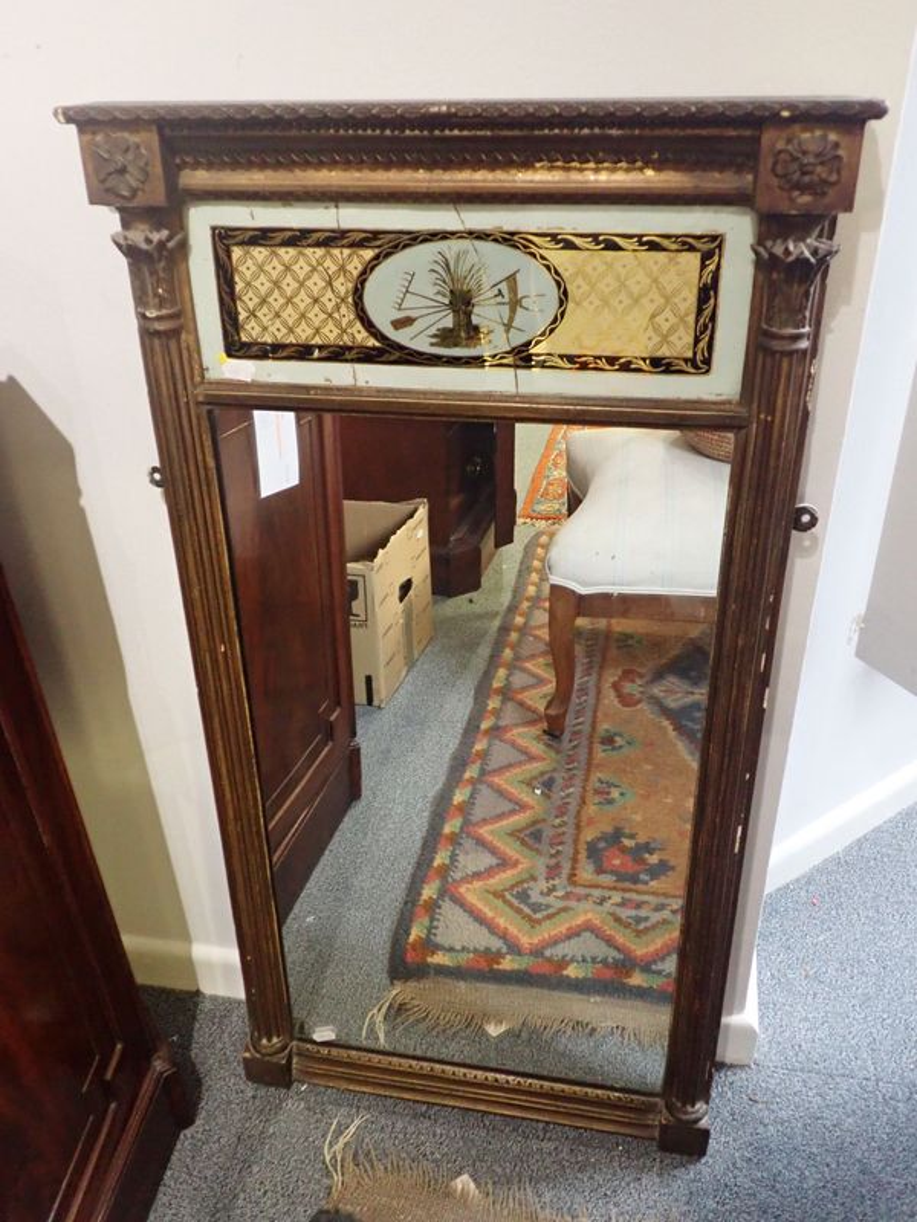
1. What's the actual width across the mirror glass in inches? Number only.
17.5
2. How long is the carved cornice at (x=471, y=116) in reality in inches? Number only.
22.3
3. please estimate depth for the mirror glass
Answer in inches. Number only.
53.3
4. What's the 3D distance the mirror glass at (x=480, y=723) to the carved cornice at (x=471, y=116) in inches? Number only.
24.9
